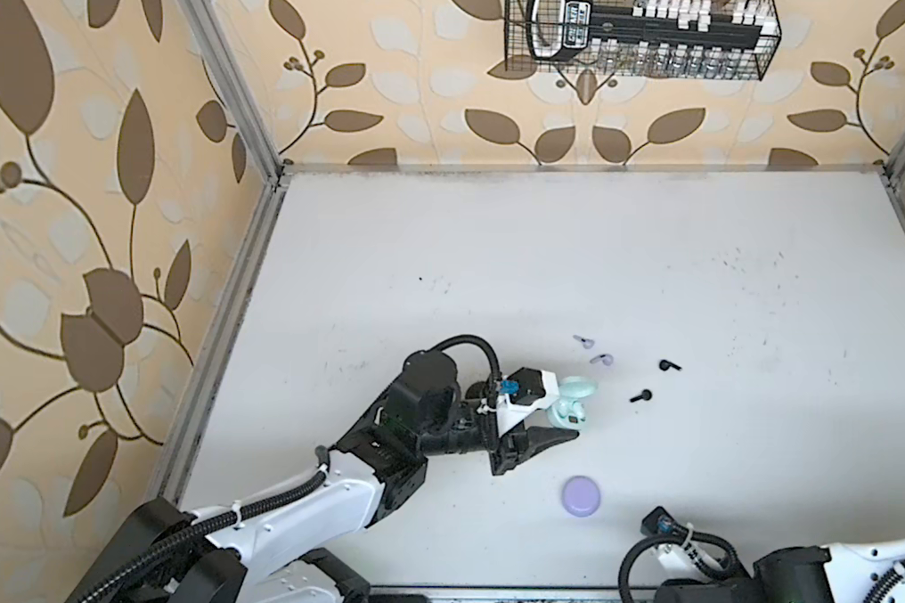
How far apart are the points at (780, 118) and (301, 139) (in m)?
0.877
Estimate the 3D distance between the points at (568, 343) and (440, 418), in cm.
35.7
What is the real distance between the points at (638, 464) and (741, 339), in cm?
24.6
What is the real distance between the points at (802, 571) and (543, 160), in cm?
85.2
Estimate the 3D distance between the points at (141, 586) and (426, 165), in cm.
87.9
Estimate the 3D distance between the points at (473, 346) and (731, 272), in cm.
53.9
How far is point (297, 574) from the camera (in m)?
0.626
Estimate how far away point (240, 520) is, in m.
0.477
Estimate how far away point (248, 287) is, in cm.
108.5
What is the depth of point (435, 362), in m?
0.676
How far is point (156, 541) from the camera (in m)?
0.465
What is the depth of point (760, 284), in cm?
106.1
